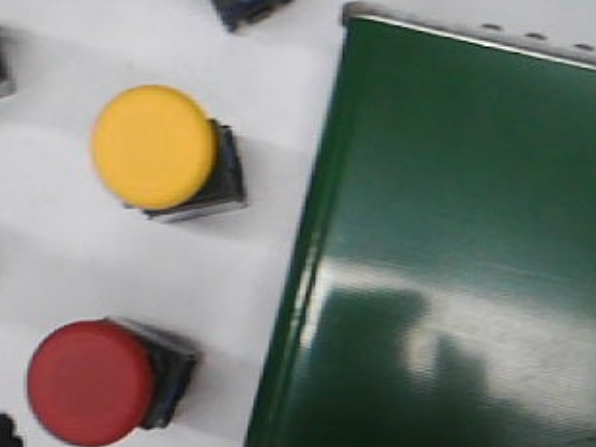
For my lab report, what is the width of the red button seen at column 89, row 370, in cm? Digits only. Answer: 3.8
